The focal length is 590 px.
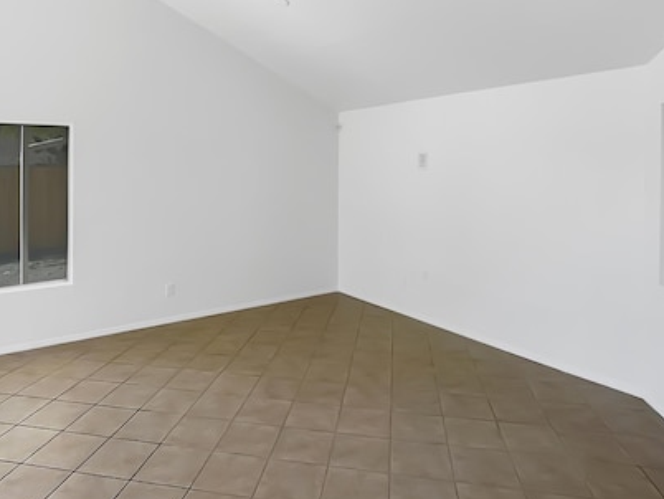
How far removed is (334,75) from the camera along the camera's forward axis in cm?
583

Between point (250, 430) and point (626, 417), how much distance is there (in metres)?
2.29

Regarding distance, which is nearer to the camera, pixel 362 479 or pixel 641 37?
pixel 362 479

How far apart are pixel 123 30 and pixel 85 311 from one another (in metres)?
2.53

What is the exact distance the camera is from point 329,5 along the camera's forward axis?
173 inches

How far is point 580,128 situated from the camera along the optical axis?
4.32 m

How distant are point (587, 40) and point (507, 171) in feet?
4.35

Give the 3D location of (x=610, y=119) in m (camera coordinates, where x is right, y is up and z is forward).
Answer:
(1.89, 0.89, 4.11)

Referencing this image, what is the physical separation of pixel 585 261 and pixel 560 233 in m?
0.29

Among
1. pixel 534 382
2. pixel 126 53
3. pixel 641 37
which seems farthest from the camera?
pixel 126 53

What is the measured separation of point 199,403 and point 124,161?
8.23 feet

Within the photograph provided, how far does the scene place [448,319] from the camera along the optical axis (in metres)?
5.68

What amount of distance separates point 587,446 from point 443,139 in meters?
3.10

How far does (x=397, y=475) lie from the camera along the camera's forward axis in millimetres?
2994

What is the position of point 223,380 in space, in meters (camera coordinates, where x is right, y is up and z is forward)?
(-0.79, -0.94, 4.26)

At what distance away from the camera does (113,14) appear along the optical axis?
5062mm

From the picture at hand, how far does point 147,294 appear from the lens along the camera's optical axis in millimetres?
5531

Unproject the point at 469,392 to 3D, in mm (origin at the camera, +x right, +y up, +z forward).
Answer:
(932, -969, 4113)

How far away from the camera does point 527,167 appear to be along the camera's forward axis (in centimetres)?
474

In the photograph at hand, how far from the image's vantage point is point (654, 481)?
9.86 ft

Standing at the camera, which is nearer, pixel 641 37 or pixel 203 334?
pixel 641 37

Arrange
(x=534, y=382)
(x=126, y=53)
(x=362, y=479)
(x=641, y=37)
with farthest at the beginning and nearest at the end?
1. (x=126, y=53)
2. (x=534, y=382)
3. (x=641, y=37)
4. (x=362, y=479)

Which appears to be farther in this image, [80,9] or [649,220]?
[80,9]
